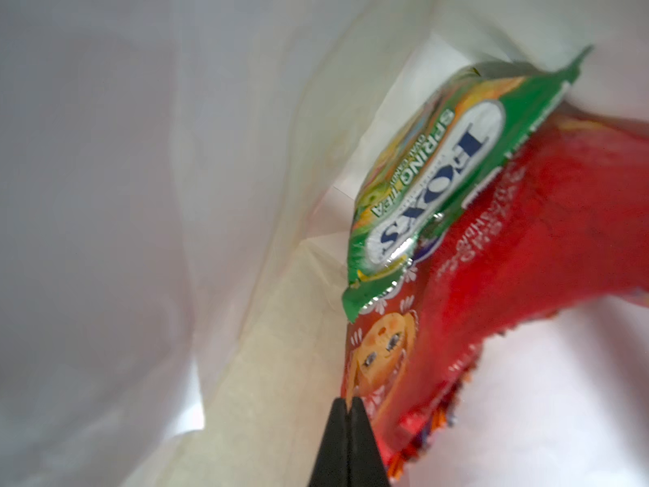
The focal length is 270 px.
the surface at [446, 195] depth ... 5.8 in
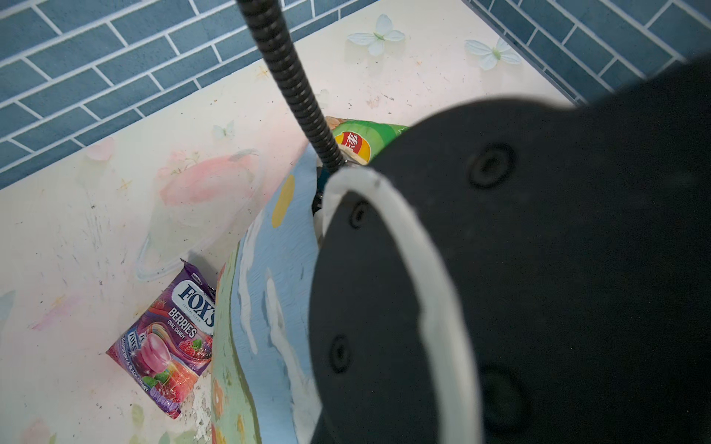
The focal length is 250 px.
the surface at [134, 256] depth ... 15.8 in
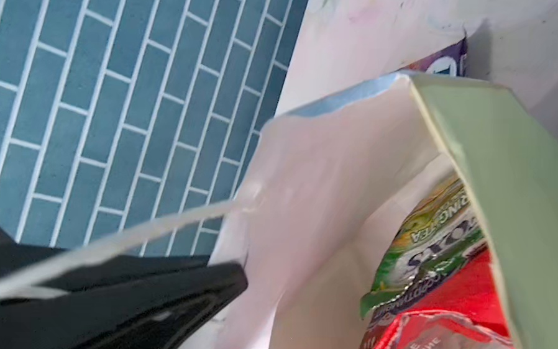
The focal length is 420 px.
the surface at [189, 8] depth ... 28.2 in
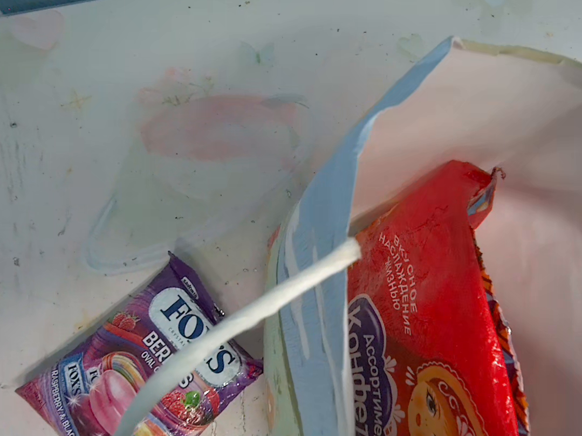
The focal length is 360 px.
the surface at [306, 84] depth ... 17.2 in
